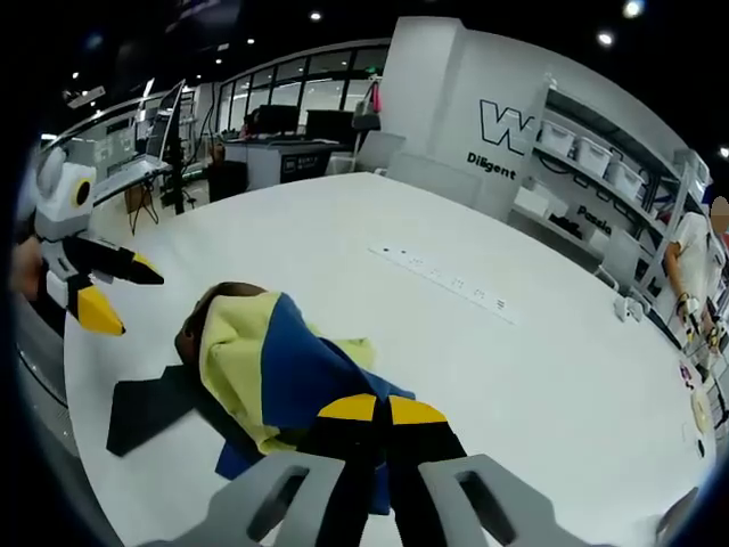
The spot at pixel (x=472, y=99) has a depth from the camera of 1785 millimetres.
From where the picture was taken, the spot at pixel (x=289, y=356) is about 122 millimetres away.
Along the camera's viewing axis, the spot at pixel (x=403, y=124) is 2048 millimetres out.
